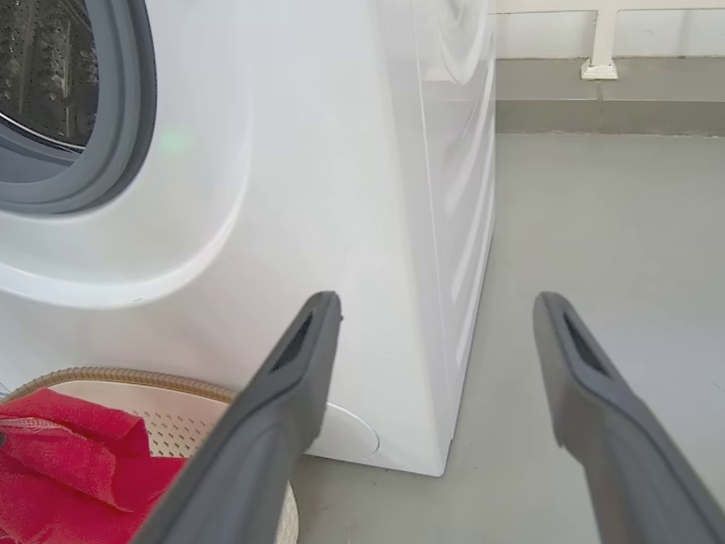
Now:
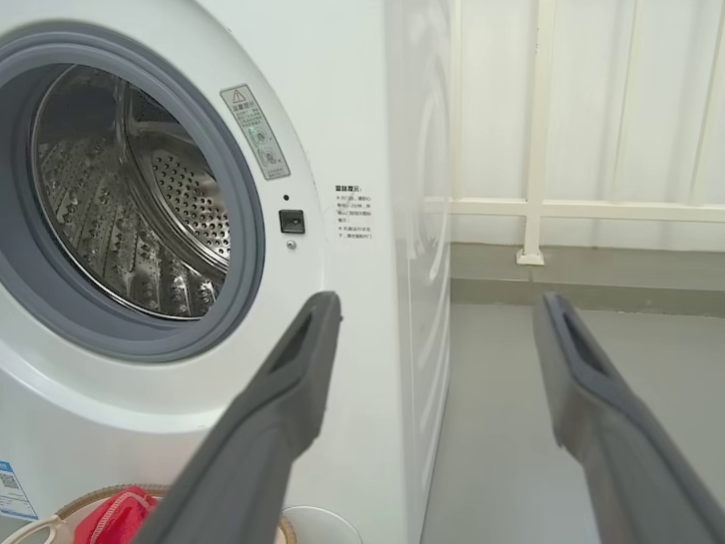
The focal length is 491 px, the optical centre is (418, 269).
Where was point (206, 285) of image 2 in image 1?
hidden
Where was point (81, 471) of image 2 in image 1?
[30, 351]
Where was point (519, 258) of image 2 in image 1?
[585, 70]
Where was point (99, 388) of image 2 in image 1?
[9, 252]
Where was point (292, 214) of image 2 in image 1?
out of view
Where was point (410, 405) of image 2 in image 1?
[432, 267]
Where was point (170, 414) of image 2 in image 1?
[103, 283]
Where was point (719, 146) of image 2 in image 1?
out of view
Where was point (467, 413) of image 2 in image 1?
[516, 267]
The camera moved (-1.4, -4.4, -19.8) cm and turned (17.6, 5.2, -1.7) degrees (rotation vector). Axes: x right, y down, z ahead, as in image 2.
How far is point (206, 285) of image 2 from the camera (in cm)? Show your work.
Match in image 1: hidden, so can't triangulate
Estimated depth ~ 80.1 cm
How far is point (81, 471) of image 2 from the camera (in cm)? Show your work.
Match in image 1: (30, 351)
Lens distortion: small
Corrected for the turn = (30, 351) rotated by (-17.6, -5.2, 1.7) degrees = (-103, 520)
Shift in x = -103 - 81 = -184 px
Pixels from centre = -103 - 418 = -521 px
Depth = (focal length * move right - pixels from centre * move ahead) / shift = (491 * (-1.4) - (-521) * (-19.8)) / (-184) = (-687.4 - 10315.8) / (-184) = -11003.2 / (-184) = 59.8 cm
